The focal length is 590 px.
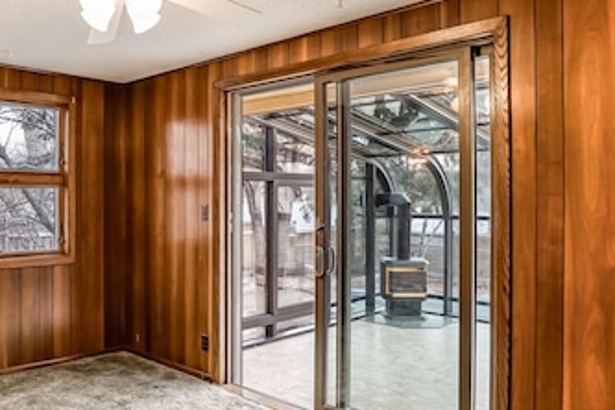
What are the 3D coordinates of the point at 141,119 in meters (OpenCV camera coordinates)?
(-1.48, -0.76, 5.03)

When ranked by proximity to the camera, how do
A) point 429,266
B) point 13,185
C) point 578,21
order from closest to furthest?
point 578,21 → point 429,266 → point 13,185

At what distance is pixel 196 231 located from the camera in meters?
4.55

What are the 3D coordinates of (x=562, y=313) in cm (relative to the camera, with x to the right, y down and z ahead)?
(112, 49, 287)

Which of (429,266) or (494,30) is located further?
(429,266)

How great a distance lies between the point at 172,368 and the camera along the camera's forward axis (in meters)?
4.68

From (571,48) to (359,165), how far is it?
1323 millimetres

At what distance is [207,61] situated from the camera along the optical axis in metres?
4.44

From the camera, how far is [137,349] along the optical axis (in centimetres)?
507

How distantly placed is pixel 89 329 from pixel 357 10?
3472 mm

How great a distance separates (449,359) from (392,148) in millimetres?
1282

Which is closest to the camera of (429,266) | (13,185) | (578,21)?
(578,21)

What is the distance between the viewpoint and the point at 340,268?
3767mm

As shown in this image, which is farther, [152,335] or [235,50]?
[152,335]

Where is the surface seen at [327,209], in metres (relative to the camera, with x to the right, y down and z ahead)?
(0.11, 0.03, 3.82)

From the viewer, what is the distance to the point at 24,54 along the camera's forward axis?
4.02 metres

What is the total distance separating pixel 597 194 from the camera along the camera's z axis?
2777 mm

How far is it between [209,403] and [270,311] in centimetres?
221

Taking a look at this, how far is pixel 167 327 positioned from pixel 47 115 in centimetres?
208

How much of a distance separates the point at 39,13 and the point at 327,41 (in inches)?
68.4

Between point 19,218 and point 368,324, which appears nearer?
point 368,324

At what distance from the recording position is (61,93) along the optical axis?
4.70 meters

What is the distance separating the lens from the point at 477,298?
10.7 feet
